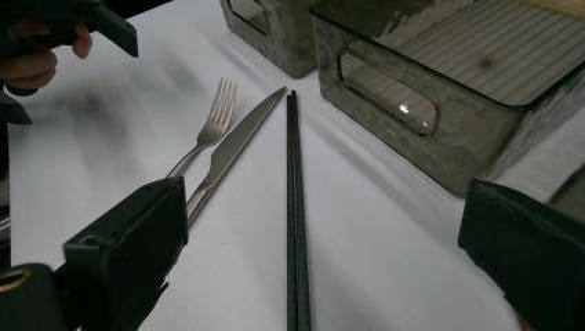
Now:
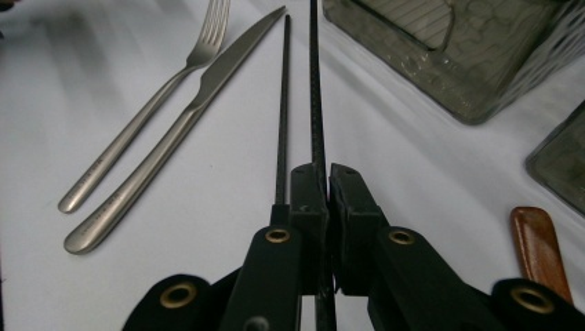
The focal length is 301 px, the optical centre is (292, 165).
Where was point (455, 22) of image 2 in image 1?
[440, 116]
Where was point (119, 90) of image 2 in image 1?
[134, 168]
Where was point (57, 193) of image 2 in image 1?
hidden
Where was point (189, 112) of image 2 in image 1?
[202, 191]
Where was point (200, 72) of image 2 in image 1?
[210, 150]
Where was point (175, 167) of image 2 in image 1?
[189, 245]
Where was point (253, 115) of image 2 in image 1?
[261, 191]
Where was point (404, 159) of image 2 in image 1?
[406, 233]
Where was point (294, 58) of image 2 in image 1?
[297, 135]
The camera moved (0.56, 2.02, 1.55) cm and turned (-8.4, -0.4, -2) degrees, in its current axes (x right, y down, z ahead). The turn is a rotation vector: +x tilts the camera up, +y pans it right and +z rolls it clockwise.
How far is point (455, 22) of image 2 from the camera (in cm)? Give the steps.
Same point in image 1: (440, 116)
Lens distortion: small
Corrected for the turn = (440, 116) rotated by (8.4, 0.4, 2) degrees = (450, 75)
Shift in y = 75 - 22 = 53 px
Pixels from centre = 75 - 165 = -90 px
Depth = (focal length · move down - pixels from centre · move ahead) / shift = (301 · 2.02 - (-90) · 1.55) / 53 = (608.02 - (-139.5)) / 53 = 747.52 / 53 = 14.1 cm
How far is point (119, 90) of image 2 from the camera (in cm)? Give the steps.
Same point in image 1: (134, 168)
Lens distortion: small
Corrected for the turn = (134, 168) rotated by (8.4, 0.4, 2) degrees = (136, 118)
Shift in y = 118 - 90 = 28 px
Pixels from centre = 118 - 165 = -47 px
Depth = (focal length · move down - pixels from centre · move ahead) / shift = (301 · 2.02 - (-47) · 1.55) / 28 = (608.02 - (-72.85)) / 28 = 680.87 / 28 = 24.3 cm
